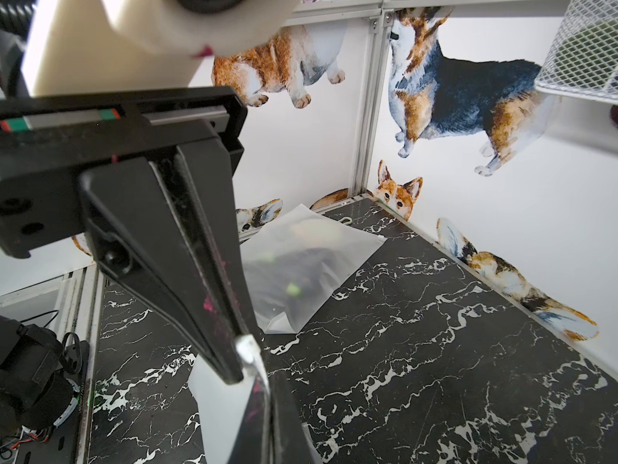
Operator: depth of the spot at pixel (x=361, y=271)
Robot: 22.4 inches
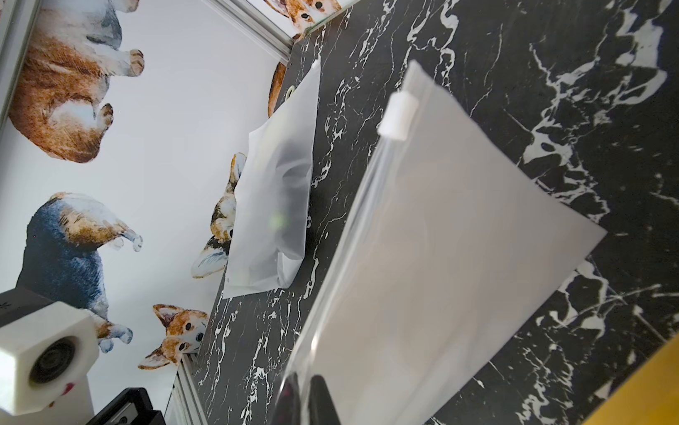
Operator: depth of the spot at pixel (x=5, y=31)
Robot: 14.4 inches
